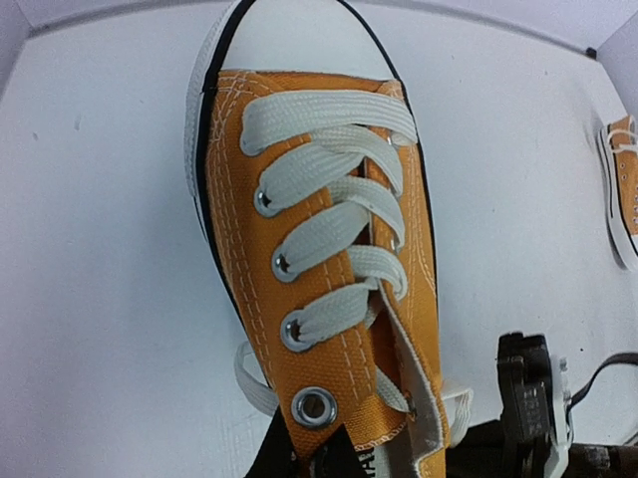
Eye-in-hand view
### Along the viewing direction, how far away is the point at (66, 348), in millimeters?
Approximately 252 mm

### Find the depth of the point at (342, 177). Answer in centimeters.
Approximately 8.3 cm

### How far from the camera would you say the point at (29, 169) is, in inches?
Approximately 11.5 in

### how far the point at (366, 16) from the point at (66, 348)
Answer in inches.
Approximately 21.2 in

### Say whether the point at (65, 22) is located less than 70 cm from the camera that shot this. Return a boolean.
True

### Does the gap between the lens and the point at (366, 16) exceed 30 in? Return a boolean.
False

